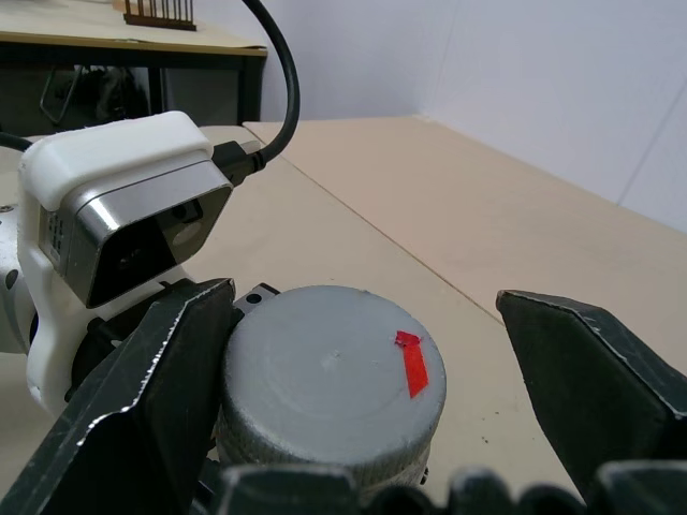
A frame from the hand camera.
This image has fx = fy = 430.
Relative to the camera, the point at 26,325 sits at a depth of 154 millimeters.
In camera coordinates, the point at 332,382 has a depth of 80 millimeters.
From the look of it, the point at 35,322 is 152 millimeters from the camera.
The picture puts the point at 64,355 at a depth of 131 millimeters.
